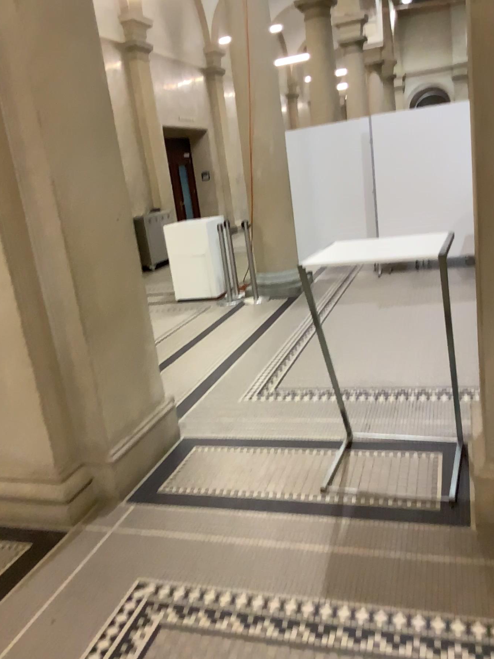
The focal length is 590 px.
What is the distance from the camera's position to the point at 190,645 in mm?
1975

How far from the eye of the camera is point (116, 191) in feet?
10.2

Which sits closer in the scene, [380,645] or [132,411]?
[380,645]

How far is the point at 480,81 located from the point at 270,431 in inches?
87.3

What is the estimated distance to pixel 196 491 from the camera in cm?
295

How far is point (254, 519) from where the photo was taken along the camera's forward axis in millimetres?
2648

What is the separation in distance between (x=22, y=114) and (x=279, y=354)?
9.44ft

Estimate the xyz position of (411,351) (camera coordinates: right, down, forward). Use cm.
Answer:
(125, 17, 449)

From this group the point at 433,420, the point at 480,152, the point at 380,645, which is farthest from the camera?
the point at 433,420

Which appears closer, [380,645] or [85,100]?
[380,645]

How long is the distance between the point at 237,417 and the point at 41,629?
6.09 feet

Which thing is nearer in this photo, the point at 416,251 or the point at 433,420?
the point at 416,251

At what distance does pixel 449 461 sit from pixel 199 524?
1.24 metres

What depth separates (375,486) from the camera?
276cm

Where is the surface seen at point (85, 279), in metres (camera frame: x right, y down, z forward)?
(-0.78, -0.24, 2.83)

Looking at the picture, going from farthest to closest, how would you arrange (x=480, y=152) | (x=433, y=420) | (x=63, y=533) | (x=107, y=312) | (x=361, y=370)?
(x=361, y=370), (x=433, y=420), (x=107, y=312), (x=63, y=533), (x=480, y=152)

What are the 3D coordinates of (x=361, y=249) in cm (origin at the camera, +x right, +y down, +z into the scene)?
(53, -37, 273)

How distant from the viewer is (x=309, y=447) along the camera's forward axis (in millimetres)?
3249

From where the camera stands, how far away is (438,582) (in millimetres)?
2124

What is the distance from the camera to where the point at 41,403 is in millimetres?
2745

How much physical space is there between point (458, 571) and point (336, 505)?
625 mm

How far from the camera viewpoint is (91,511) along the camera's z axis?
287 cm

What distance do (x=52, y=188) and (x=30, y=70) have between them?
0.50 m
